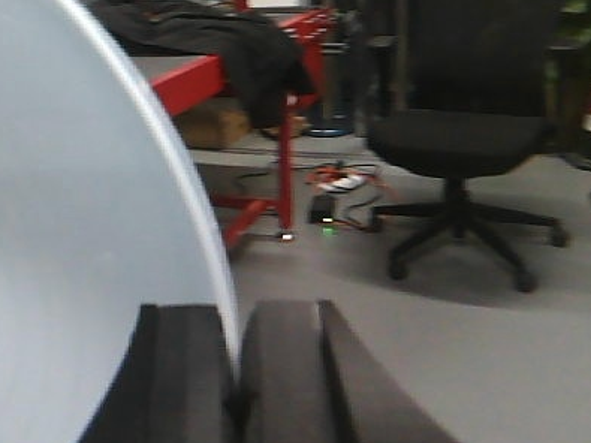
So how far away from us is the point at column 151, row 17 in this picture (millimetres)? Roughly 2197 mm.
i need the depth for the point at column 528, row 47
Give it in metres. Roughly 2.449 m.
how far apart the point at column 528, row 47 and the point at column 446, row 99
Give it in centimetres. Roughly 31.2 cm.
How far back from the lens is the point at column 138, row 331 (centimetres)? Roughly 10.7 cm.
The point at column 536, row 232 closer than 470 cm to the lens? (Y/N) Y.
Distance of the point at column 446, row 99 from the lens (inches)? Roughly 102.6 in.
